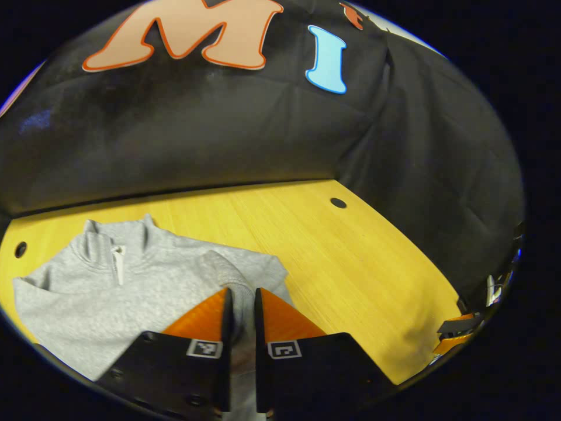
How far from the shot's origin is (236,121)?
1.074ft

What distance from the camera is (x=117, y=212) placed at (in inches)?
10.78

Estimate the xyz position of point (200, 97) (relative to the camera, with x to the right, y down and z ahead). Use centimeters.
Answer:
(-12.8, -22.8, 25.1)

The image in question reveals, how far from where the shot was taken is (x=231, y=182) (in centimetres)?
42.8

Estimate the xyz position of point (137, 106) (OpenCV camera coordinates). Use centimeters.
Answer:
(-22.7, -20.6, 19.7)

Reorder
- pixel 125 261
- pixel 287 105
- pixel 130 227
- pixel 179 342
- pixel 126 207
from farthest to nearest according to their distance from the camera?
pixel 287 105 > pixel 126 207 > pixel 130 227 > pixel 125 261 > pixel 179 342

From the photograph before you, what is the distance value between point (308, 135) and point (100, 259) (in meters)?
0.533

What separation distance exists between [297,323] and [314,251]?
0.886ft

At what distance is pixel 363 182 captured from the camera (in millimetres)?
685

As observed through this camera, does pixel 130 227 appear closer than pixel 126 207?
Yes

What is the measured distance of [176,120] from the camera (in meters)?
0.255

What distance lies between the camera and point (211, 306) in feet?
0.312

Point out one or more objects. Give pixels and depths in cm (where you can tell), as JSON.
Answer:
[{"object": "grey zip-neck garment", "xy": [106, 292], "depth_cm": 13.2}, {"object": "yellow wooden table", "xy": [352, 263], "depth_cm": 35.5}, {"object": "sleeve", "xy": [217, 272]}]

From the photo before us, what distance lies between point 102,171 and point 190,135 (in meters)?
0.195

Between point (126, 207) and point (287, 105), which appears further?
point (287, 105)

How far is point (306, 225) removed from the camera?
0.406m

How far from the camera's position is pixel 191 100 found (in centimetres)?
24.5

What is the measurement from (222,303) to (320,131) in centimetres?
50.1
